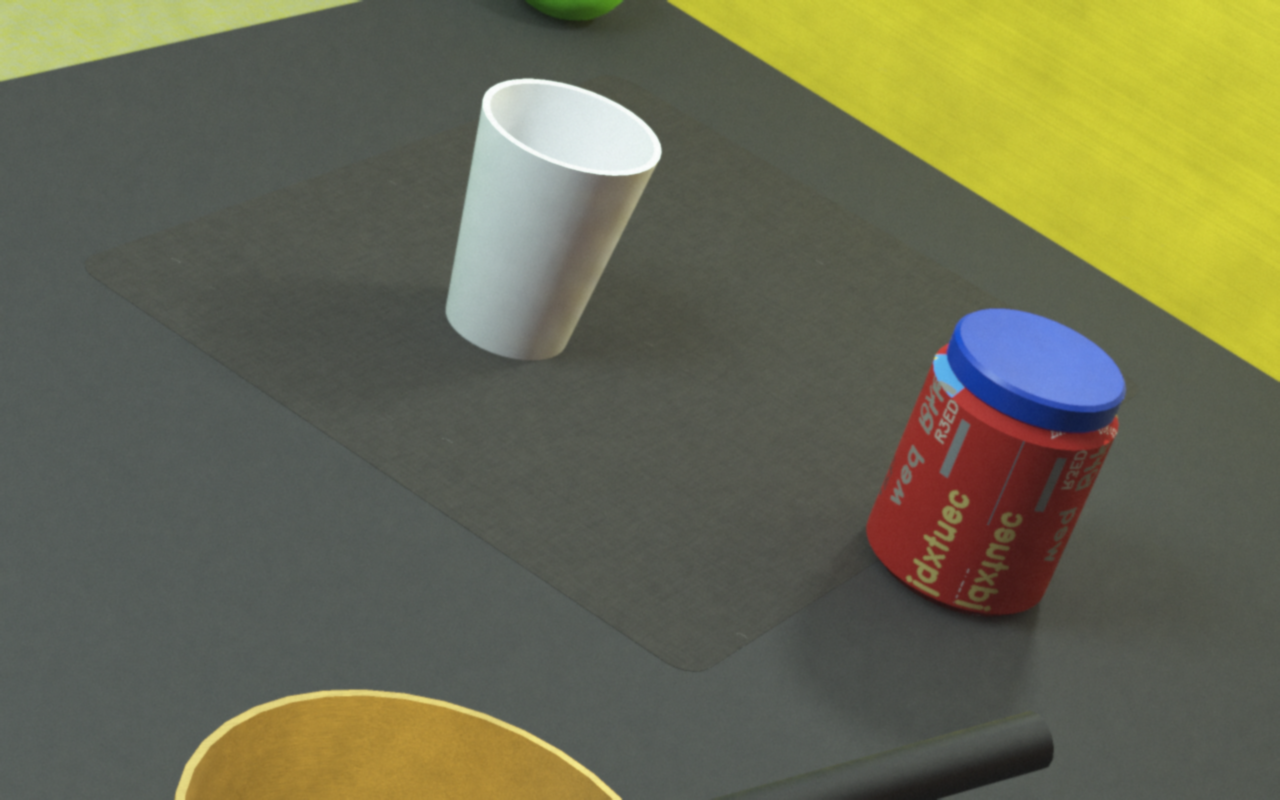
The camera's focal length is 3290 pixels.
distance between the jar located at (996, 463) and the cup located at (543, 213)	0.24m.
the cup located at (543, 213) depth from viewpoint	1.51m.
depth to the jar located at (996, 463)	1.44m.
